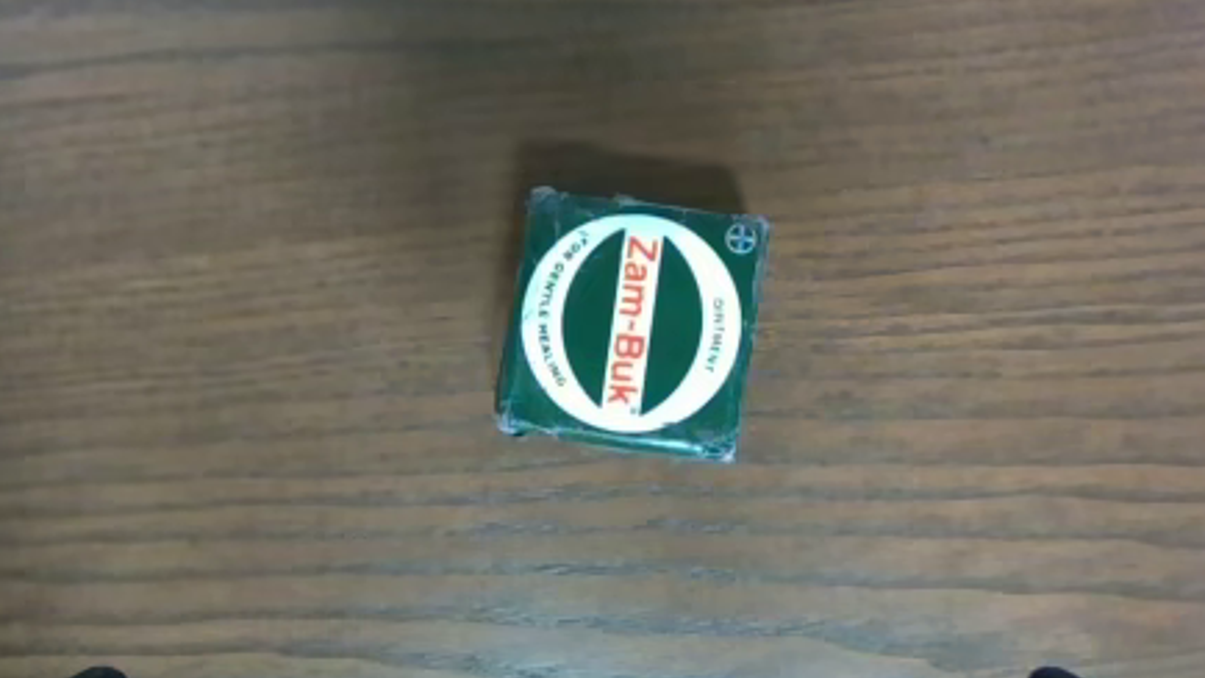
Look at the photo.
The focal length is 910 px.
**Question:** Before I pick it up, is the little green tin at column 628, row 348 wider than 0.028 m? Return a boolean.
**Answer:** True

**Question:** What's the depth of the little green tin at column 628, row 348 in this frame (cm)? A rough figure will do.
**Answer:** 23

